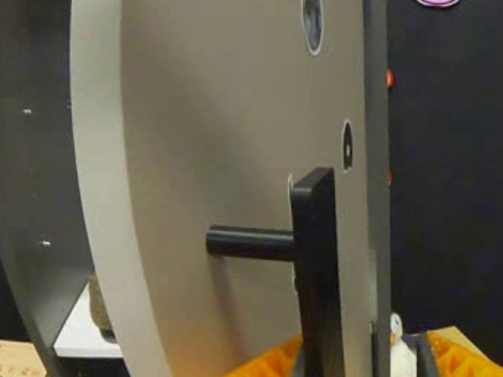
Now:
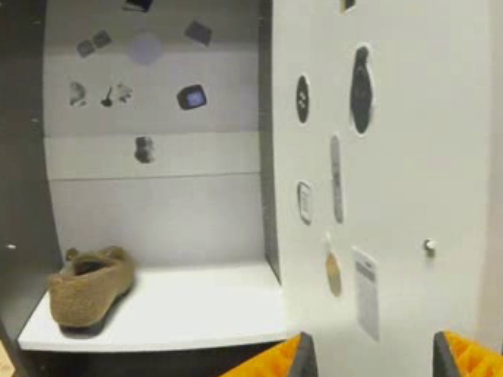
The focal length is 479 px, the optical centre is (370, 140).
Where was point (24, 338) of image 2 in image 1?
[60, 343]
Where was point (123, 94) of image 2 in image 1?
hidden
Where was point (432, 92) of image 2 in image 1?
moved
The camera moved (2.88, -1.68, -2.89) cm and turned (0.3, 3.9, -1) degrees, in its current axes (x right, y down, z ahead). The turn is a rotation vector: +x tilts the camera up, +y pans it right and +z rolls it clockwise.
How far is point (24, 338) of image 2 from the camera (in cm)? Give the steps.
Match in image 1: (60, 343)
Lens distortion: too large to triangulate
Depth: about 38.8 cm
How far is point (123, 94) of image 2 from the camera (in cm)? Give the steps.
Match in image 1: hidden, so can't triangulate
Depth: about 66.1 cm
